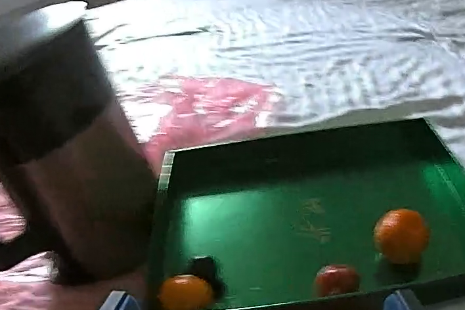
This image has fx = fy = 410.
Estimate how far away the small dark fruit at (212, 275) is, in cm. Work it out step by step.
True size ≈ 3.8 cm
Opposite edges: (190, 258), (225, 286)
Size in the image = √((225 - 190)² + (286 - 258)²) = 45 px
Depth = focal length × true size / size in the image = 410 × 3.8 / 45 = 34.6 cm
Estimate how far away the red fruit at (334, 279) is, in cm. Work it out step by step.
True size ≈ 3.5 cm
Opposite edges: (314, 282), (359, 276)
Size in the image = √((359 - 314)² + (282 - 276)²) = 45 px
Depth = focal length × true size / size in the image = 410 × 3.5 / 45 = 31.9 cm
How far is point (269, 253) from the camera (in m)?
0.35
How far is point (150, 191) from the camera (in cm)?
37.8
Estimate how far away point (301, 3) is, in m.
0.99
